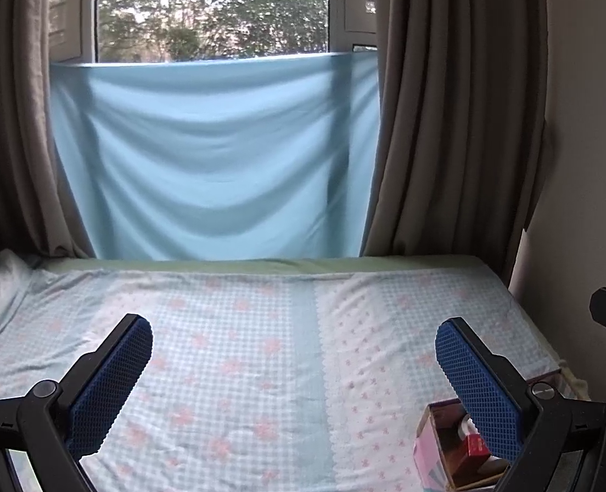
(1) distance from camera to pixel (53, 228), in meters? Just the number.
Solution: 0.941
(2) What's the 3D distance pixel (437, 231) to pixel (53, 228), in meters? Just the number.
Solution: 1.327
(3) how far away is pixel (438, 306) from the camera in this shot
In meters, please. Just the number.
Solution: 0.850
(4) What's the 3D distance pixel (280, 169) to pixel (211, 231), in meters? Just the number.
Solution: 0.354
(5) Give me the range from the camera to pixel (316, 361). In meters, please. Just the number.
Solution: 0.716
